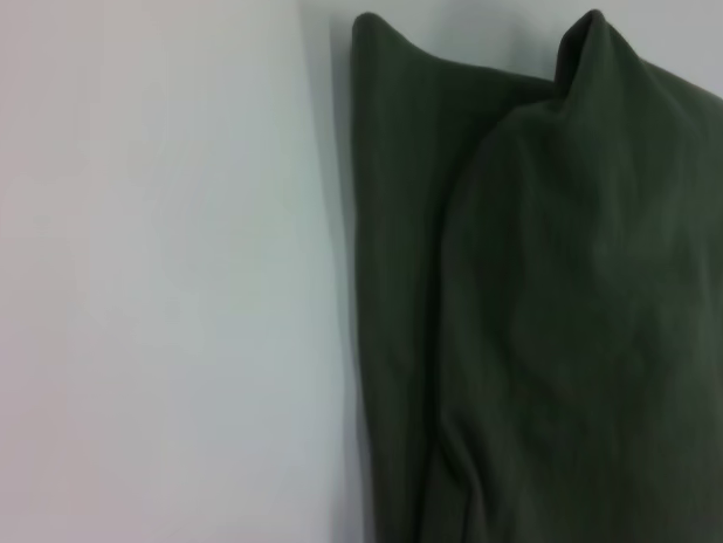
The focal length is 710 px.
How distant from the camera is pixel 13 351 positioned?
0.168 meters

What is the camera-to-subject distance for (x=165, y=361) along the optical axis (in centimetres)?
18.5

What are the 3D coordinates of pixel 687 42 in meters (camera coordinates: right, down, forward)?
(0.153, -0.108, 0.340)

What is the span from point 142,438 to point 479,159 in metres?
0.135

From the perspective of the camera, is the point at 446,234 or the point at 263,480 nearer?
the point at 263,480

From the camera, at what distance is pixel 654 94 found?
0.249 meters

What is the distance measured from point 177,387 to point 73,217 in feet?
0.166

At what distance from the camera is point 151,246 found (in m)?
0.189

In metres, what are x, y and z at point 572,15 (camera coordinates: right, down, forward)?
(0.088, -0.106, 0.300)

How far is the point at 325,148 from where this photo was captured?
22.4 cm

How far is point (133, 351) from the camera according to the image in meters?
0.182

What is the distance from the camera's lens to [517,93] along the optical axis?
0.256m

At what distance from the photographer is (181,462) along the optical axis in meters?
0.182

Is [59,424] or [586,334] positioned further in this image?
[586,334]

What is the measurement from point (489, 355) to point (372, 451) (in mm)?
47

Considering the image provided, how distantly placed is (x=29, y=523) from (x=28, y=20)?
0.408ft

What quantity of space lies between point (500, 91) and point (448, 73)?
21 millimetres

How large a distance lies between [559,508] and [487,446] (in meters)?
0.033

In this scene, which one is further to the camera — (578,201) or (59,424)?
(578,201)

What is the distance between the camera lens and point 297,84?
22.4cm

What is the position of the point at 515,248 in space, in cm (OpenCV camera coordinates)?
(4.9, -0.7, 22.6)
